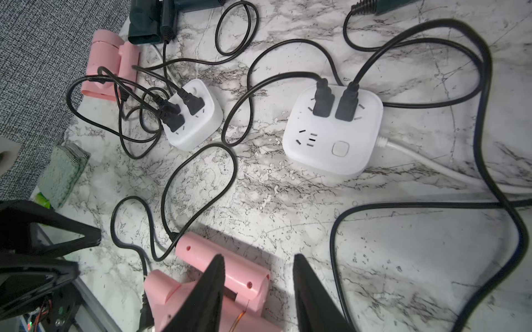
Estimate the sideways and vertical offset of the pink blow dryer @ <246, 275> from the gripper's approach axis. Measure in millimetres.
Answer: left by 14, then down by 103
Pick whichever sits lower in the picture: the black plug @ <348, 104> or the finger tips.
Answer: The finger tips.
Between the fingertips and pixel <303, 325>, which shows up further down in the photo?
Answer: Pixel <303, 325>.
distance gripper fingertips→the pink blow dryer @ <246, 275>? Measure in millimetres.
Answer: 122
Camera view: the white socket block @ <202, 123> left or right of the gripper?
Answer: left
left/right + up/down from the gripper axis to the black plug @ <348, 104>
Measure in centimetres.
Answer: right by 9.1, then up by 5.1
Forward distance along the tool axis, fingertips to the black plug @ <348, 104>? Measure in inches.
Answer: 5.4
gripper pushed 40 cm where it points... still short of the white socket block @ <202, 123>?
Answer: Nope.
